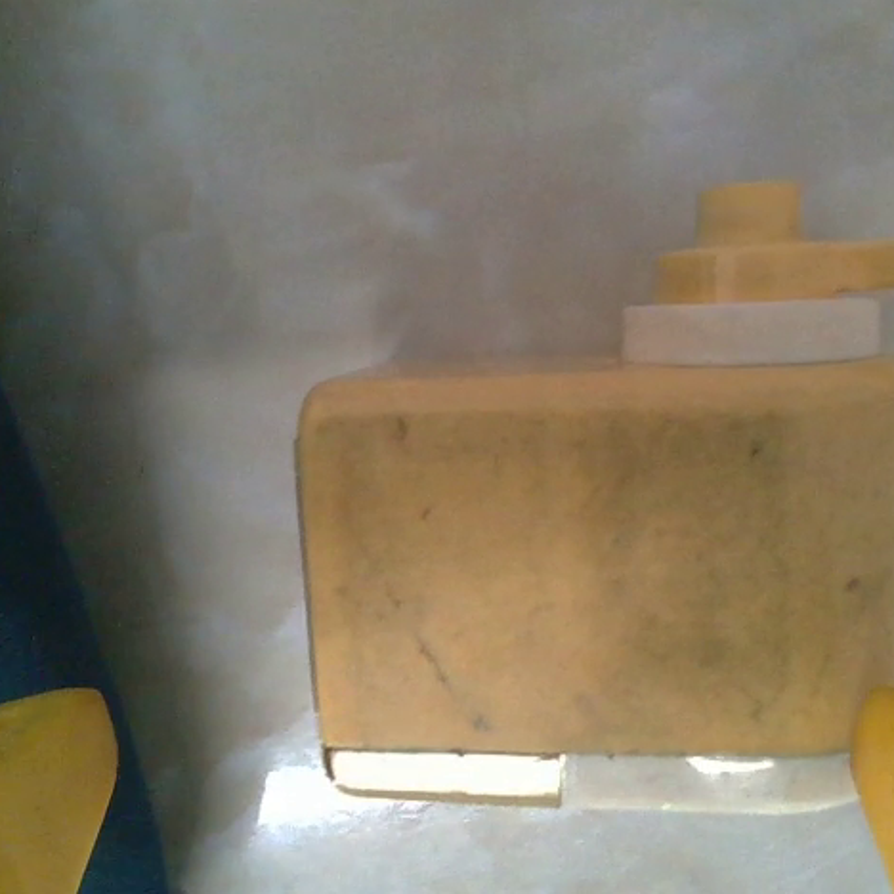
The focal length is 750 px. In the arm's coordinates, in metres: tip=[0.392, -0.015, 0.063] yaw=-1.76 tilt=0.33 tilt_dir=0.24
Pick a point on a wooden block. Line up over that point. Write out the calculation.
Wooden block: at (604, 572)
Where the gripper would land: (490, 705)
Offset right in the picture ≈ 0.014 m
Offset up in the picture ≈ 0.018 m
Picture right, in the arm's axes = (cos(yaw), sin(yaw)) = (cos(-1.76), sin(-1.76)) = (-0.188, -0.982)
Picture up, in the arm's axes = (-sin(yaw), cos(yaw)) = (0.982, -0.188)
Move = offset right × picture right + offset up × picture up = 0.014 × (-0.188, -0.982) + 0.018 × (0.982, -0.188) = (0.015, -0.017) m
New position = tip + move = (0.392, -0.015) + (0.015, -0.017) = (0.407, -0.032) m
Distance to move = √(0.015² + (-0.017)²) = 0.023 m
Lined up to begin with (within 0.02 m)? 0.023 ≥ 0.02, so no
